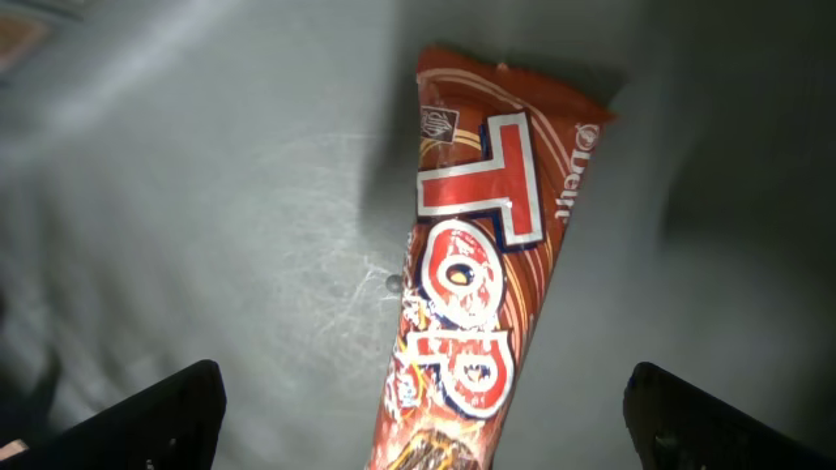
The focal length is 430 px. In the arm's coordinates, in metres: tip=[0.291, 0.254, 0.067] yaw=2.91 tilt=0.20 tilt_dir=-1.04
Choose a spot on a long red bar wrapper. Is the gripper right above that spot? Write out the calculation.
Long red bar wrapper: pixel (510, 123)
Where the gripper would land: (423, 355)
Gap right in the picture ≈ 0.017 m
Gap up in the picture ≈ 0.057 m
Picture right, in the arm's axes = (cos(yaw), sin(yaw)) = (cos(2.91), sin(2.91)) = (-0.973, 0.230)
Picture up, in the arm's axes = (-sin(yaw), cos(yaw)) = (-0.230, -0.973)
Move = gap right × picture right + gap up × picture up = 0.017 × (-0.973, 0.230) + 0.057 × (-0.230, -0.973) = (-0.030, -0.052) m
New position = tip + move = (0.291, 0.254) + (-0.030, -0.052) = (0.261, 0.202) m
Distance to move = √((-0.030)² + (-0.052)²) = 0.060 m
Lined up (within 0.02 m)? 0.060 ≥ 0.02, so no
